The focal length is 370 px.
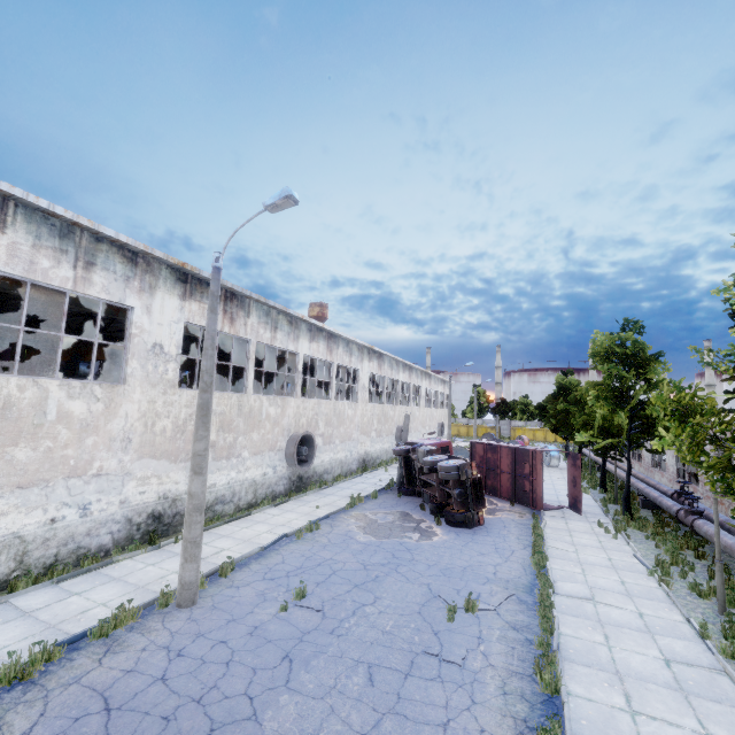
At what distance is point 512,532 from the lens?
15.6 metres

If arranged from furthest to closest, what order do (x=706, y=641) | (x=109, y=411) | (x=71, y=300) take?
(x=71, y=300), (x=109, y=411), (x=706, y=641)

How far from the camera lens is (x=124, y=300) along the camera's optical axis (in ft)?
39.7

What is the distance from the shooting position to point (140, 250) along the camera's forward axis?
12.4 meters

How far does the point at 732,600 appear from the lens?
9.94 meters

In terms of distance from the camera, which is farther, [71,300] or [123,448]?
[71,300]

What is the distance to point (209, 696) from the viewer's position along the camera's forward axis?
6.21 m

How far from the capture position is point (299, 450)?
2047 cm

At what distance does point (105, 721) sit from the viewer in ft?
18.5

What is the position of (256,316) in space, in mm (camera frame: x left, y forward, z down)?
(5414, 17953, -2497)

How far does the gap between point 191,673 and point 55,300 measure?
41.3 ft

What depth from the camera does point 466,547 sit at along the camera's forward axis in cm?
1362

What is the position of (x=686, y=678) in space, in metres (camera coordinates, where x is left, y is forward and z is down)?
(-6.19, 7.13, 6.03)

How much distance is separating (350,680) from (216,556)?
693 centimetres

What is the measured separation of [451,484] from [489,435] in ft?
142

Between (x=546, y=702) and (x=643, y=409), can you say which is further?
(x=643, y=409)

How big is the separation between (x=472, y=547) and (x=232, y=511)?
10.3 meters

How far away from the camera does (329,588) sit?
10086mm

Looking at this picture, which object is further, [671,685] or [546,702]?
[671,685]

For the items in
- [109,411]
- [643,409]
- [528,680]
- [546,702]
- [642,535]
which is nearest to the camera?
[546,702]

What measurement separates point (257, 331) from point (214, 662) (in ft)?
44.2

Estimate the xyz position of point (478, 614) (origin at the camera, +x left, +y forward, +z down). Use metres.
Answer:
(-2.74, 9.07, 6.11)

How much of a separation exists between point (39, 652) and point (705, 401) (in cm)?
1236
